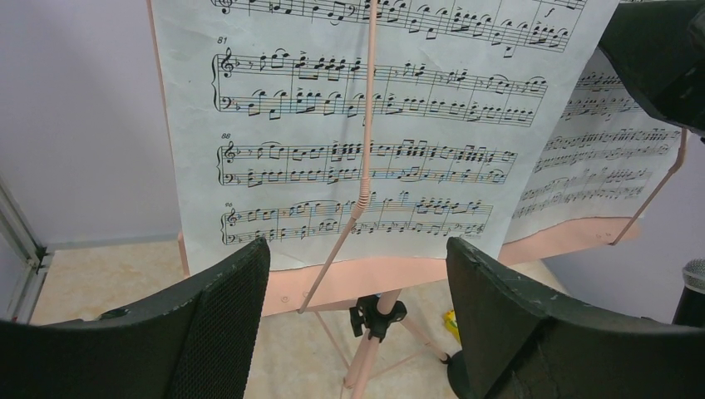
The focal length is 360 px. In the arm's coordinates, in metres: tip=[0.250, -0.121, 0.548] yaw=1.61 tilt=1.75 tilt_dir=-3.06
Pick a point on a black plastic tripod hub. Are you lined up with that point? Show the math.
Black plastic tripod hub: at (366, 316)
Going straight down, the gripper lands: below the picture
Gap right in the picture ≈ 0.064 m
Gap up in the picture ≈ 0.146 m
Picture right, in the arm's axes = (cos(yaw), sin(yaw)) = (cos(1.61), sin(1.61)) = (-0.039, 0.999)
Picture up, in the arm's axes = (-sin(yaw), cos(yaw)) = (-0.999, -0.039)
Move = gap right × picture right + gap up × picture up = 0.064 × (-0.039, 0.999) + 0.146 × (-0.999, -0.039) = (-0.148, 0.058) m
New position = tip + move = (0.250, -0.121) + (-0.148, 0.058) = (0.102, -0.063) m
Distance to move = √((-0.148)² + 0.058²) = 0.159 m
Lined up (within 0.02 m)? 0.159 ≥ 0.02, so no
